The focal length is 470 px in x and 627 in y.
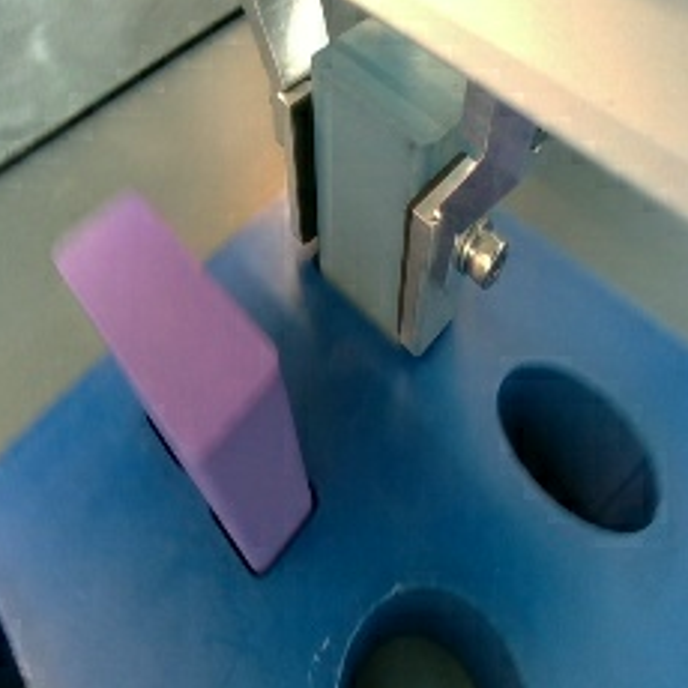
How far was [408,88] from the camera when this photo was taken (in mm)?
115

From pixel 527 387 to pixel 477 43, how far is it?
9.4cm

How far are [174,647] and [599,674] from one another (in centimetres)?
10.0

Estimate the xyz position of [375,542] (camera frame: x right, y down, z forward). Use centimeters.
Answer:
(0.8, 3.9, 12.2)

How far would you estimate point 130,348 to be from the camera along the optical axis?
3.55 inches

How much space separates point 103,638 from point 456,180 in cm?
11.9

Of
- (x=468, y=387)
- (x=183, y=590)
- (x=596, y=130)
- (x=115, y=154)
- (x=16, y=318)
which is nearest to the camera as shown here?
(x=596, y=130)

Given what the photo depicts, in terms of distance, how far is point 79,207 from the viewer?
25.9 centimetres

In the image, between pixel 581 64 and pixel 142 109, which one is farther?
pixel 142 109

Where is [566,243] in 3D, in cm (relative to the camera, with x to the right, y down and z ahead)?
(11.0, -3.7, 22.9)

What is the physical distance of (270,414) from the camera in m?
0.091

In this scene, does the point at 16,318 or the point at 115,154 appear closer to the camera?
the point at 16,318

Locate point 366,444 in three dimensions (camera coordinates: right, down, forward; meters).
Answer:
(0.006, 0.022, 0.134)

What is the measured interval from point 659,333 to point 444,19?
114 mm

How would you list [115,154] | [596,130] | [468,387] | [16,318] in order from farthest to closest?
[115,154], [16,318], [468,387], [596,130]

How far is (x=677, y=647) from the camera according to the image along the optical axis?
0.106 meters

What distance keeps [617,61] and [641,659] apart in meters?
0.099

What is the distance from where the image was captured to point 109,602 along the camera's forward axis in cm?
11.7

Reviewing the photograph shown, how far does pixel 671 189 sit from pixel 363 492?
0.089 meters

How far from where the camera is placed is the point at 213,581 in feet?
0.389

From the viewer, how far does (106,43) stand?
29.7cm

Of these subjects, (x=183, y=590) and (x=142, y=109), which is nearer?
(x=183, y=590)

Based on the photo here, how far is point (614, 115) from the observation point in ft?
0.205
